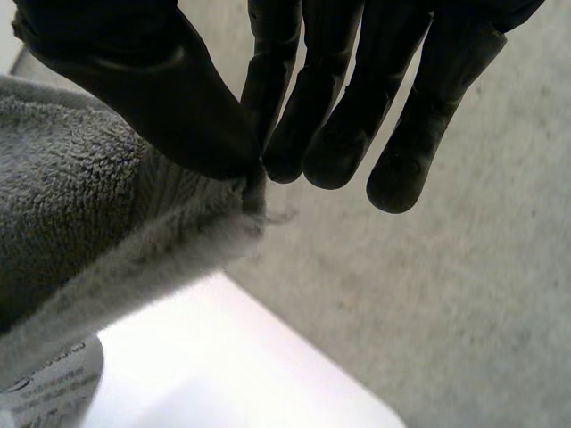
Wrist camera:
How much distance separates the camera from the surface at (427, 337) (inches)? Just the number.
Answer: 27.1
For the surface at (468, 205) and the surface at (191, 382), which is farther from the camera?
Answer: surface at (468, 205)
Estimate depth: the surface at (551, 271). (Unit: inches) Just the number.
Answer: 24.8
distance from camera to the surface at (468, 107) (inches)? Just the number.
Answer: 25.6
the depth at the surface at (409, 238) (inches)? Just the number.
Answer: 27.1
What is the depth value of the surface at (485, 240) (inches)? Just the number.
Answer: 25.8
